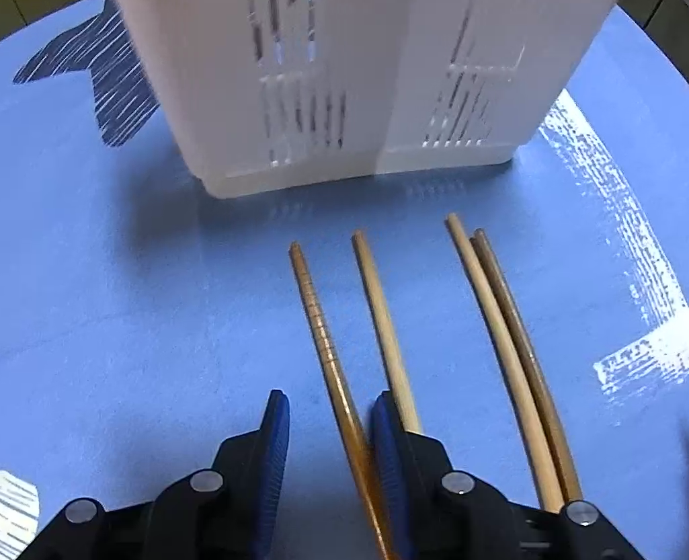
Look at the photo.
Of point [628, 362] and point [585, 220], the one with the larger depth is point [585, 220].
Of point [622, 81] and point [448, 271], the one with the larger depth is point [622, 81].
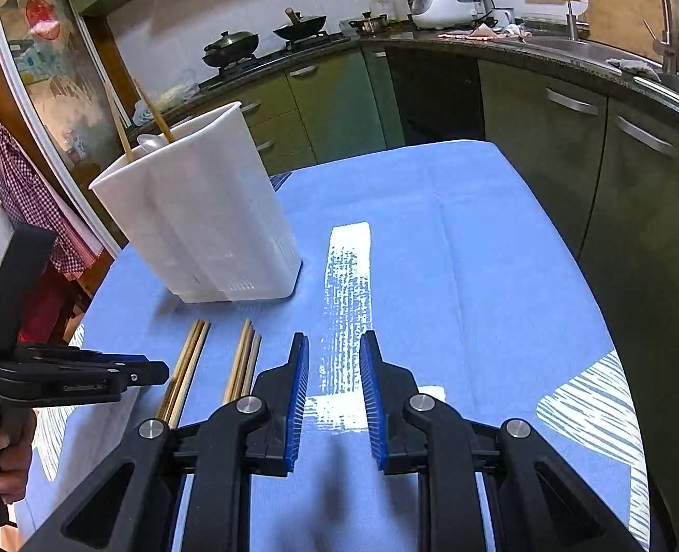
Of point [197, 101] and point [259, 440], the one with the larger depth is point [197, 101].
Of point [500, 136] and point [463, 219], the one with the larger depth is point [500, 136].
